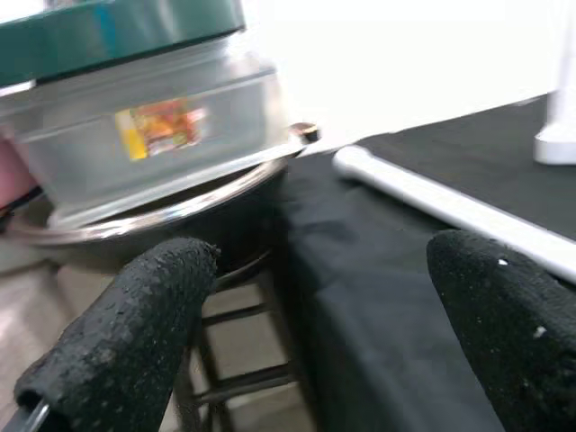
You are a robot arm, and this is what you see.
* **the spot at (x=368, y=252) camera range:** 15.1 inches.
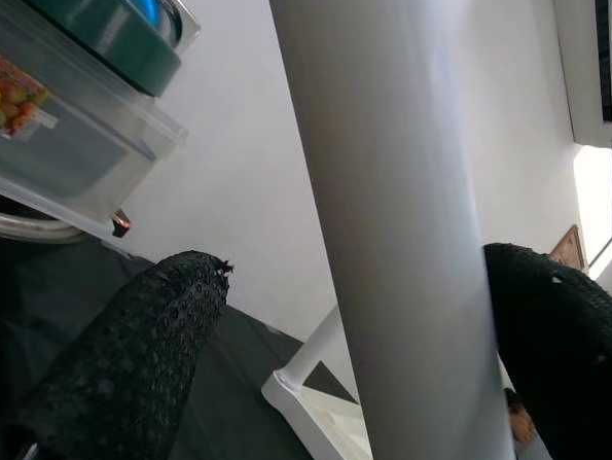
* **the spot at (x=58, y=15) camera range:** 11.9 inches.
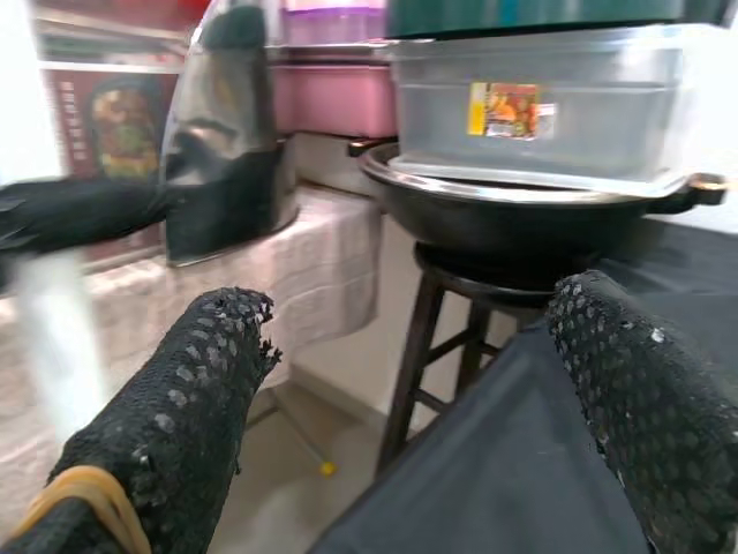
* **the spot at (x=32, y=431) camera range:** 16.8 inches.
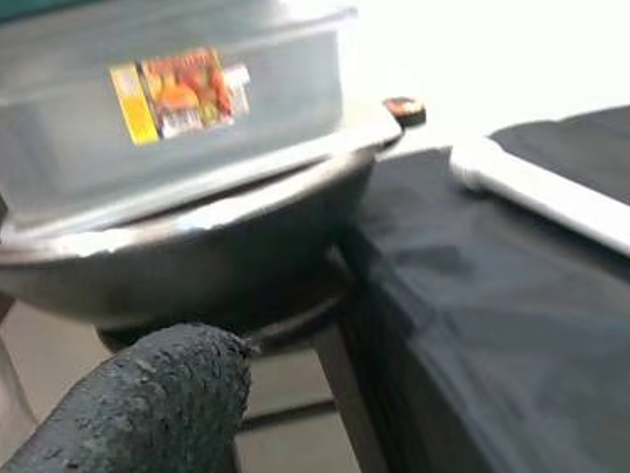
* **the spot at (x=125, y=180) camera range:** 22.1 inches.
